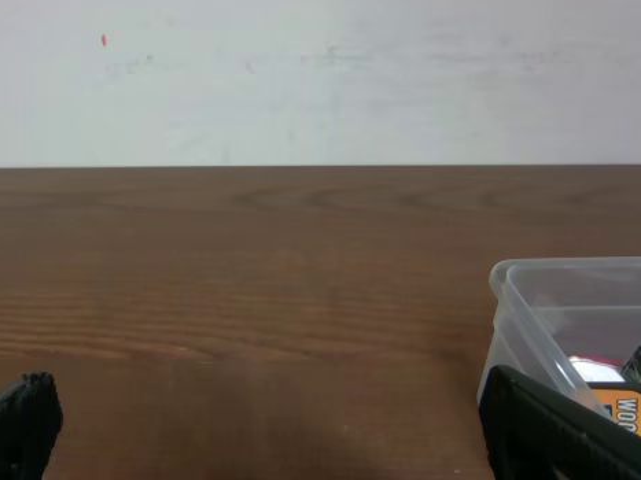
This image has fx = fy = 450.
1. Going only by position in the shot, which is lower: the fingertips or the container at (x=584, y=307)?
In the shot, the fingertips appear lower than the container at (x=584, y=307).
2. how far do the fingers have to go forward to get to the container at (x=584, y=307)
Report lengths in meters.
Along the gripper's pointing direction, the container at (x=584, y=307) lies ahead of the fingertips by 0.148 meters.
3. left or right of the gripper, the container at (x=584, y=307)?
Compared with the jaws, the container at (x=584, y=307) is off to the right.
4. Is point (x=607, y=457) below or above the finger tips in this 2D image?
Point (x=607, y=457) appears below the finger tips in the 2D image.
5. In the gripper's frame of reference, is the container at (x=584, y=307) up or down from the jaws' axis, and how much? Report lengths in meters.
The gripper's vertical error to the container at (x=584, y=307), expressed in its own frame, is 0.083 meters down.
